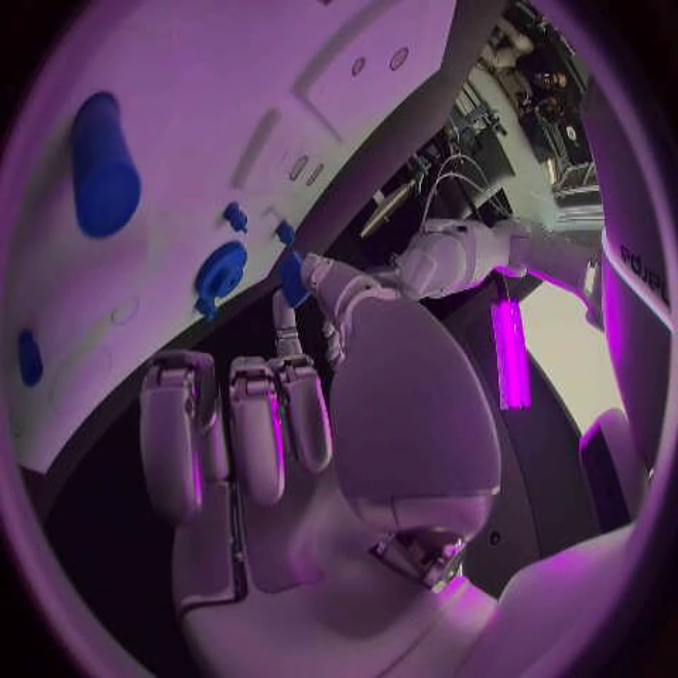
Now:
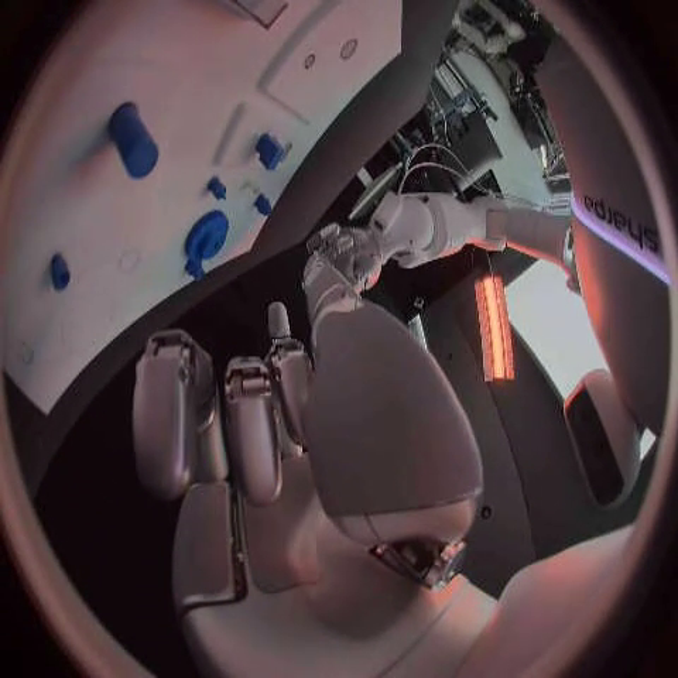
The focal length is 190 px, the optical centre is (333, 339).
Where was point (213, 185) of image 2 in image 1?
[232, 213]
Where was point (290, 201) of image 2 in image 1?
[311, 226]
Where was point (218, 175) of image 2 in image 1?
[237, 201]
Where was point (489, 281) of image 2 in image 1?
[505, 305]
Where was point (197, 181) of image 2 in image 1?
[211, 209]
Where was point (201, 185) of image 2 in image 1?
[216, 214]
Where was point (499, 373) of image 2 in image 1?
[515, 401]
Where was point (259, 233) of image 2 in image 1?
[276, 261]
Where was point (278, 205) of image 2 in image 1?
[300, 231]
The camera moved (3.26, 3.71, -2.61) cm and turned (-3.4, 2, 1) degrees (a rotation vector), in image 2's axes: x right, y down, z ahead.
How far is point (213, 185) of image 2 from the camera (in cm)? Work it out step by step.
Match in image 1: (232, 213)
Lens distortion: too large to triangulate
Estimated depth: about 14.2 cm
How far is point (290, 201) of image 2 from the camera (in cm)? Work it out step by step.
Match in image 1: (311, 226)
Lens distortion: too large to triangulate
Estimated depth: about 34.9 cm
